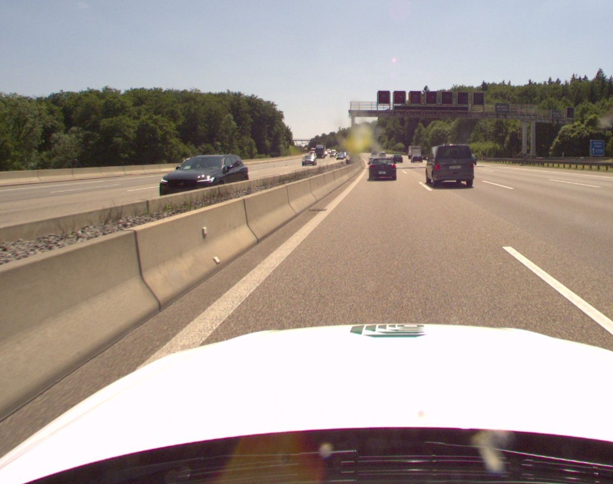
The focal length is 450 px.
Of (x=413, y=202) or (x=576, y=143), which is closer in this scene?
(x=413, y=202)

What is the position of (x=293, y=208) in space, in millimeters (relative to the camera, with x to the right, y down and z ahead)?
(-251, -861, 11851)

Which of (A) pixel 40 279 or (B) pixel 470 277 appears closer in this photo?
(A) pixel 40 279

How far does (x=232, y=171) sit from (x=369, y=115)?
38539 mm

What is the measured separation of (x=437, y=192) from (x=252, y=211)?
11.0 metres

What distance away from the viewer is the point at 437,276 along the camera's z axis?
563 centimetres

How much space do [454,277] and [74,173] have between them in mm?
38270

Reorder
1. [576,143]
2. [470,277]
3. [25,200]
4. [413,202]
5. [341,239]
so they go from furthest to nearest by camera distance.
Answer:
[576,143]
[25,200]
[413,202]
[341,239]
[470,277]

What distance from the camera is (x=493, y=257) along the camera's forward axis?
6.47 meters

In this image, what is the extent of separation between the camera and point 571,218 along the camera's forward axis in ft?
31.4

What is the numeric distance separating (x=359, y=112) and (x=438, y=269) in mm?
49223

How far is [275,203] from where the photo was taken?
10423 mm

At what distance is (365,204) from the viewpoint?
1419cm

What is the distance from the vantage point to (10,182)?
105ft

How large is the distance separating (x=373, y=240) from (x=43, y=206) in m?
13.1

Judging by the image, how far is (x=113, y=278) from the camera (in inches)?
180

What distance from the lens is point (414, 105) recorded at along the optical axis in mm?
50833

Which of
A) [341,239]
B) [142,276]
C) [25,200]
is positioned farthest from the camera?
[25,200]

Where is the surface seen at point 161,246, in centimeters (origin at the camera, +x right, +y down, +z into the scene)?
(-153, 1, 541)

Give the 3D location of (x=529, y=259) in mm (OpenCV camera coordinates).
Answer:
(3183, 273, 6162)

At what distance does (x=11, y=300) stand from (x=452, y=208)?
10607mm

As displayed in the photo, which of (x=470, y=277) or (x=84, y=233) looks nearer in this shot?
(x=470, y=277)

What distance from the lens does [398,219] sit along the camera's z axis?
10.7 m
